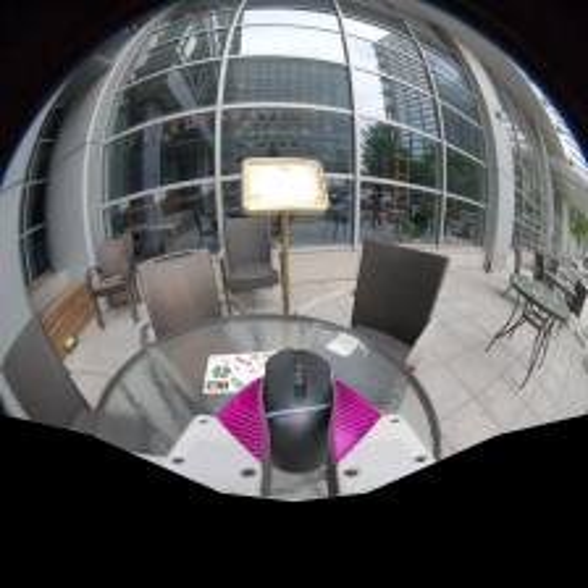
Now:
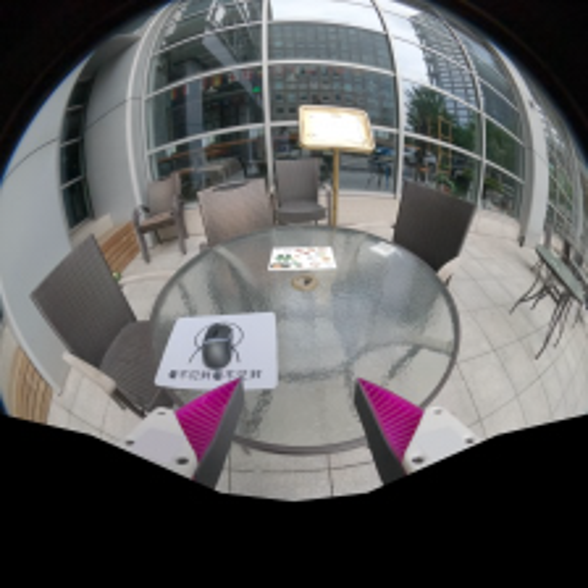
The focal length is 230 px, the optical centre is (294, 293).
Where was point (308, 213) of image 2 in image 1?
[260, 279]
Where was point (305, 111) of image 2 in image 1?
[251, 166]
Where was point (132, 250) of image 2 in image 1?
[88, 313]
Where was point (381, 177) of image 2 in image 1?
[337, 225]
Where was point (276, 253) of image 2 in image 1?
[213, 364]
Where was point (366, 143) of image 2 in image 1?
[318, 200]
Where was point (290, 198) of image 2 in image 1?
[241, 260]
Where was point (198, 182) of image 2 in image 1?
[151, 241]
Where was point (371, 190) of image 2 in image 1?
[327, 243]
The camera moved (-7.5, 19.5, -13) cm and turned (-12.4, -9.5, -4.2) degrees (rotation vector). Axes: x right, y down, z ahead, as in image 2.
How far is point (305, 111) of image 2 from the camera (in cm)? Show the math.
Same point in image 1: (251, 166)
Lens distortion: too large to triangulate
Depth ≈ 104.9 cm
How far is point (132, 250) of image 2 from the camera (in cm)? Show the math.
Same point in image 1: (88, 313)
Lens distortion: too large to triangulate
Depth ≈ 269.1 cm
